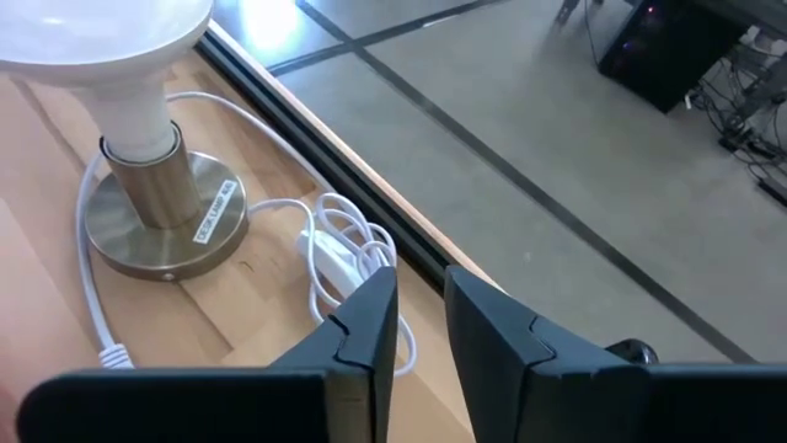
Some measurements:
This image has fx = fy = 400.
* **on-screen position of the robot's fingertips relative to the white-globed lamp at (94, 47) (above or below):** Below.
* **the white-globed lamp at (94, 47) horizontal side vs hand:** Left.
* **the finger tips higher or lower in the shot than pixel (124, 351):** Higher.
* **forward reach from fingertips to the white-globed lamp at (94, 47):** 4.7 cm.
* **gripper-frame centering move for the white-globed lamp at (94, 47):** 10.9 cm left and 6.3 cm up.
